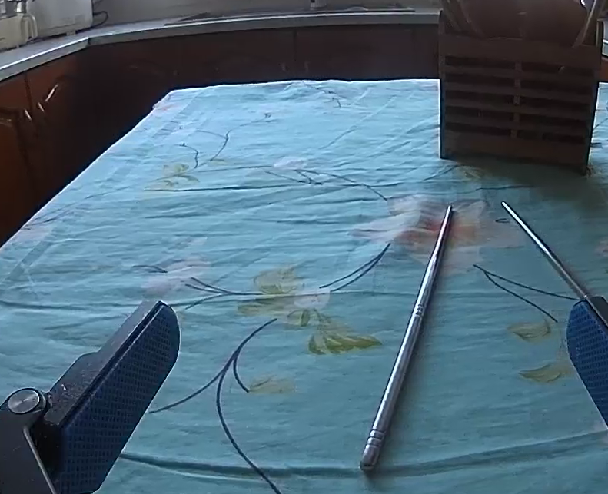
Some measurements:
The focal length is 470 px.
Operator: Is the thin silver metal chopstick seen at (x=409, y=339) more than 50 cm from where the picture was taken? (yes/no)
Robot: No.
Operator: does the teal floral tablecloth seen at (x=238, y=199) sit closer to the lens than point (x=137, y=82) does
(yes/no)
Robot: Yes.
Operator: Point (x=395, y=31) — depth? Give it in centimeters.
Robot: About 126.5 cm.
